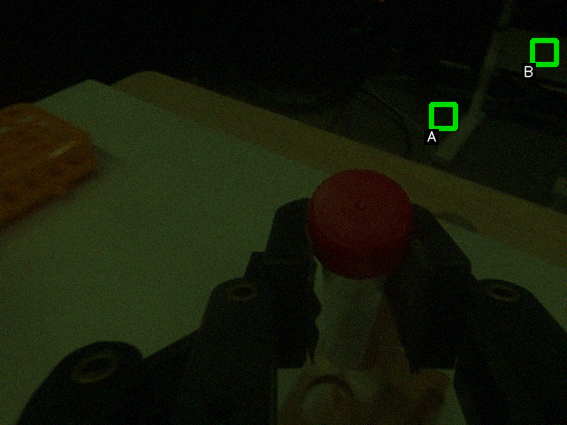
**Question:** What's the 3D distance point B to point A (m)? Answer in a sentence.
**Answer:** The Euclidean distance from point B to point A measures 0.44 m.

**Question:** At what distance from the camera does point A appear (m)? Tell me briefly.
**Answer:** The scene depth at point A is 1.65 m.

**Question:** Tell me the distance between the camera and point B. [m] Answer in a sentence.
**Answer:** From where the picture was taken, point B is about 1.30 m away.

